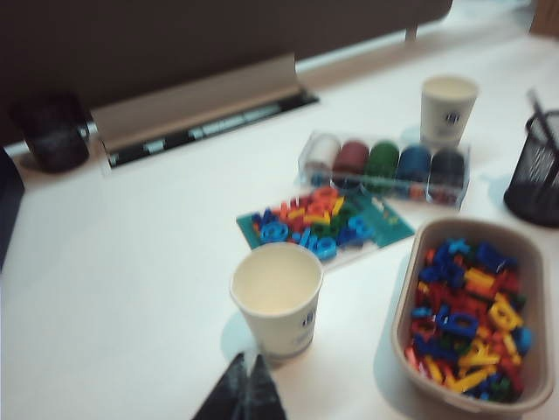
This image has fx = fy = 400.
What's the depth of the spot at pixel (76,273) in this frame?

~45.5 cm

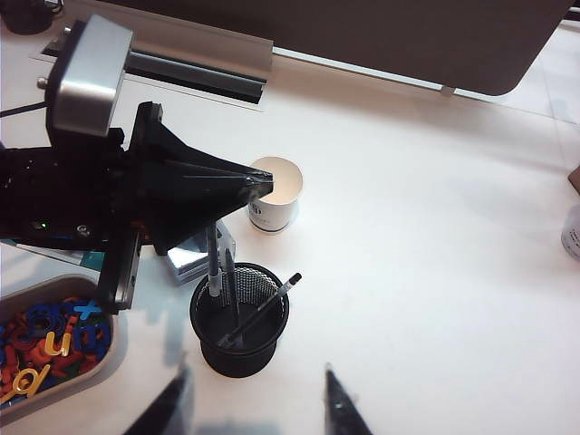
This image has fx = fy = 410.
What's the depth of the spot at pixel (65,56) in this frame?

~17.9 cm

